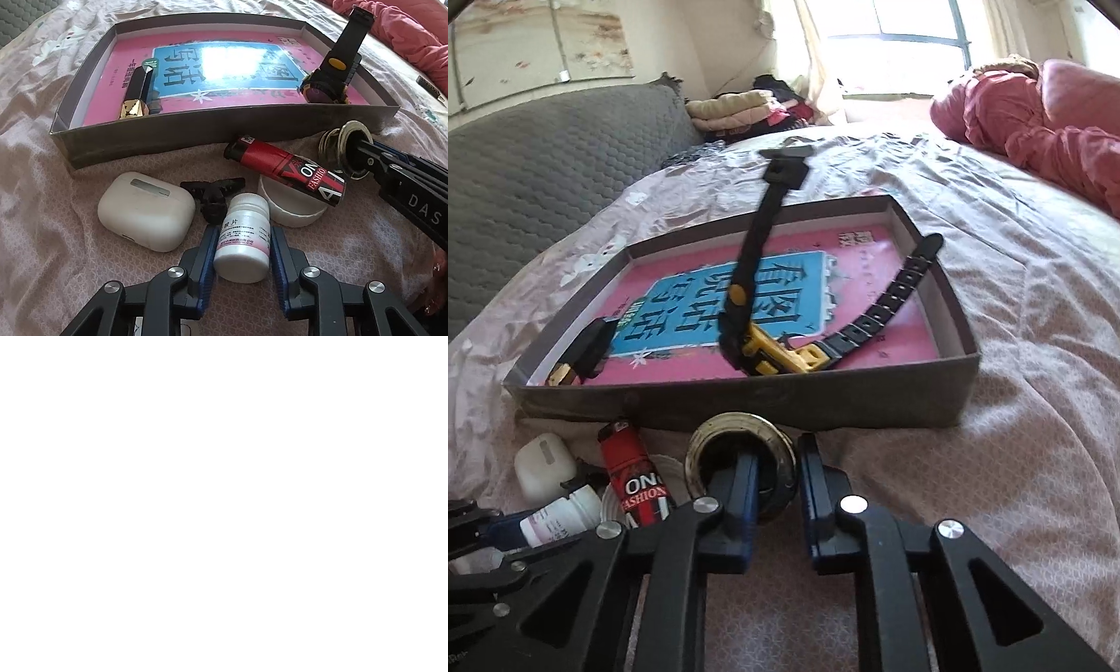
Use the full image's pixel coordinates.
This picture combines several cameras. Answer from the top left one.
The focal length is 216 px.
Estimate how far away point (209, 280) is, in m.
0.08
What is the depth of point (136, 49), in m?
0.21
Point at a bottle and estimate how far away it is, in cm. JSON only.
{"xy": [244, 235], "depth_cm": 9.7}
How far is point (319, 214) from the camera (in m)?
0.13
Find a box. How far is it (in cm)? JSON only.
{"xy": [186, 130], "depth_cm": 12.9}
